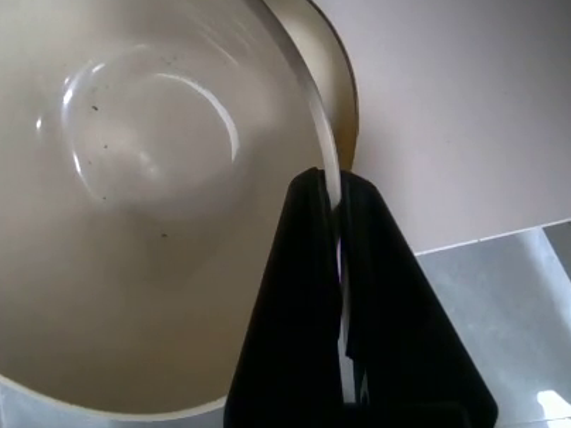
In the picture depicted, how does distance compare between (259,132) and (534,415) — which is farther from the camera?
(534,415)

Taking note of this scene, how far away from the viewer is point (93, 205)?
181 mm

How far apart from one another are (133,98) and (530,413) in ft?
1.74

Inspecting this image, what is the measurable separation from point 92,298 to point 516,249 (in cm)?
46.1

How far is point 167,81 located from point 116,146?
0.03 m

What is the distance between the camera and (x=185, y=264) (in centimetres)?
17.8

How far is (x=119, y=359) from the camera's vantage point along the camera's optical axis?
0.521 feet

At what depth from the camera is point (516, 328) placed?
501mm

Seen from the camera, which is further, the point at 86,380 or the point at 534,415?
the point at 534,415

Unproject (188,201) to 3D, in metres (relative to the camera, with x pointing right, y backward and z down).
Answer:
(-0.037, -0.179, -0.005)

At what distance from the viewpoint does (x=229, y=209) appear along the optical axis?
175 mm

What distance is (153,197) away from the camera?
0.593 ft

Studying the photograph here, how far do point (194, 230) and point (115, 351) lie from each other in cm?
5.0

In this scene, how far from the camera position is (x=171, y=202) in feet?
0.59

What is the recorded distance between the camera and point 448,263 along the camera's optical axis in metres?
0.52

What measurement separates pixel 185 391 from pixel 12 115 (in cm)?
11.4

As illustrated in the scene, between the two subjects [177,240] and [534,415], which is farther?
[534,415]

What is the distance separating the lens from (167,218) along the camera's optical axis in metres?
0.18

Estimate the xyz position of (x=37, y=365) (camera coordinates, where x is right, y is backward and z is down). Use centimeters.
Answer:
(-7.9, -15.1, 4.8)

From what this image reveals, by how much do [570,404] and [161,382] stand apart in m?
0.51

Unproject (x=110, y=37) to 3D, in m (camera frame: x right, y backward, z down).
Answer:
(-0.060, -0.159, -0.061)
